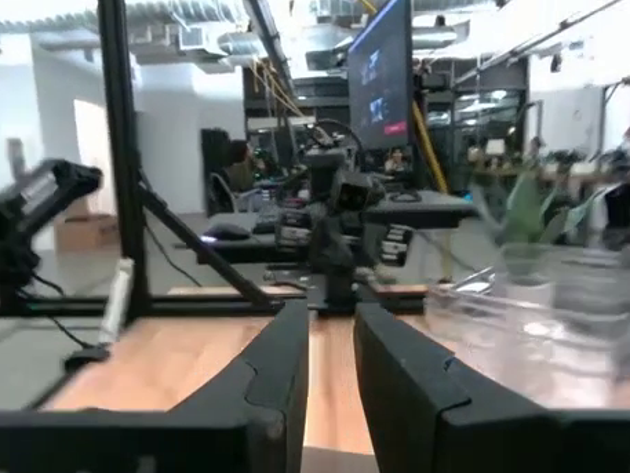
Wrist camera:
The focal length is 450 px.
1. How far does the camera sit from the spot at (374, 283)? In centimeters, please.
about 89.2 centimeters
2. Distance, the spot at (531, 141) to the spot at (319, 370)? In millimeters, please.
about 5757 millimeters
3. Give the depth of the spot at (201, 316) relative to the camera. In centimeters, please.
about 79.3 centimeters
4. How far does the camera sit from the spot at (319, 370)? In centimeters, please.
about 59.2 centimeters
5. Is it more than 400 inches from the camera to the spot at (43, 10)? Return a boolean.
false
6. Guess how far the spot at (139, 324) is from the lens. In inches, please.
about 29.6 inches
